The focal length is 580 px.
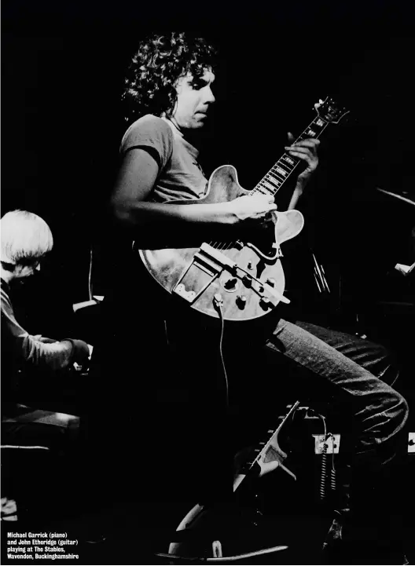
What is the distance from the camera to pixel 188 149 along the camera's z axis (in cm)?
300

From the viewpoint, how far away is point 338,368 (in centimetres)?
284

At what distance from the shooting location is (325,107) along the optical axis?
3.19m

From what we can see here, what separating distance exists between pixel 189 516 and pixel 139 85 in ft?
7.44

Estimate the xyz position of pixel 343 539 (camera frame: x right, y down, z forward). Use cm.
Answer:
(70, 133, 300)

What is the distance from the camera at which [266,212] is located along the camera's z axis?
297 cm

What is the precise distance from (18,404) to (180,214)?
1273 mm

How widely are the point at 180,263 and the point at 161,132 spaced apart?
66 centimetres

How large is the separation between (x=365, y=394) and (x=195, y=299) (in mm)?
950

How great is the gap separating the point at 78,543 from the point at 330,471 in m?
1.37

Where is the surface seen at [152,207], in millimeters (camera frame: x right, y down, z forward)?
(-267, -363, 2797)

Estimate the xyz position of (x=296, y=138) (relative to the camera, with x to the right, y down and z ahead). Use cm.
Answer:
(49, -79, 317)

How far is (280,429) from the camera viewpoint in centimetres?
304

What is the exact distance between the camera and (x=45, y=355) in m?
2.97

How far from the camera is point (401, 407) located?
2836mm

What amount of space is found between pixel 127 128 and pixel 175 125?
25 centimetres

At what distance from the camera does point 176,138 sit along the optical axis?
117 inches

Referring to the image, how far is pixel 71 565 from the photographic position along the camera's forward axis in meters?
2.98
